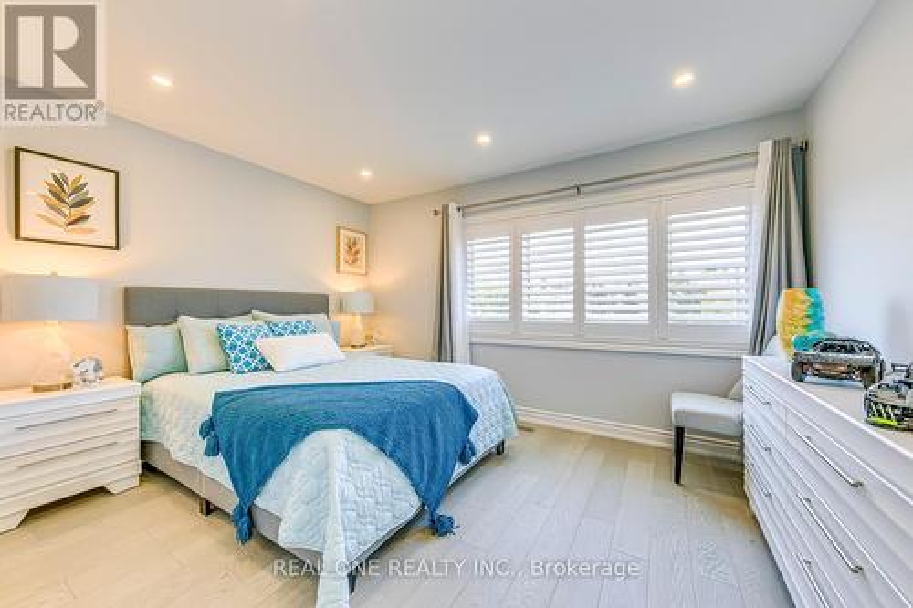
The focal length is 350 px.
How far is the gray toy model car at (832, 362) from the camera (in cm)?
132.4
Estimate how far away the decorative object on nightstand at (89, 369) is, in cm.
220.3
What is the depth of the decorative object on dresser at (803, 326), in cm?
179.8
